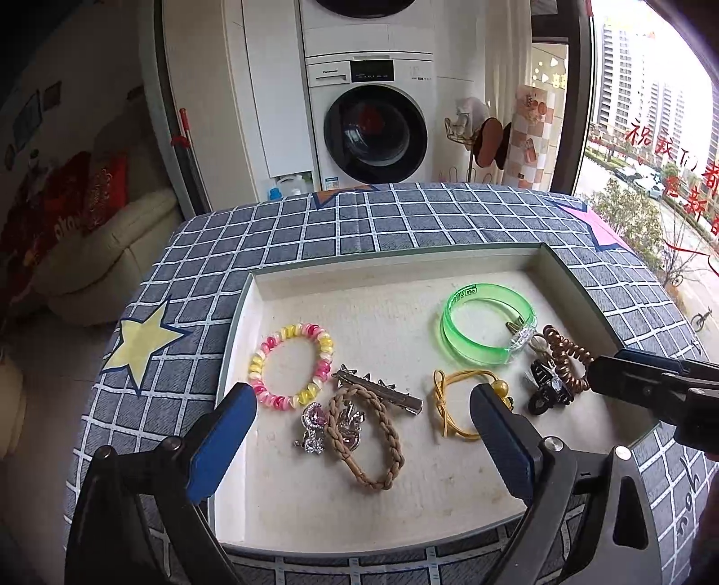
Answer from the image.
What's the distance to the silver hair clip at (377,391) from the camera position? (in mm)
171 millimetres

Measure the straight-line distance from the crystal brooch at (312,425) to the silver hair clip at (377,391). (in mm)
46 millimetres

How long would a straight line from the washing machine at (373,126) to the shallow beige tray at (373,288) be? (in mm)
1121 millimetres

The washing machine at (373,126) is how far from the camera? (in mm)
1043 millimetres

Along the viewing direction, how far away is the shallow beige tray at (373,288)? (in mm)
247 millimetres

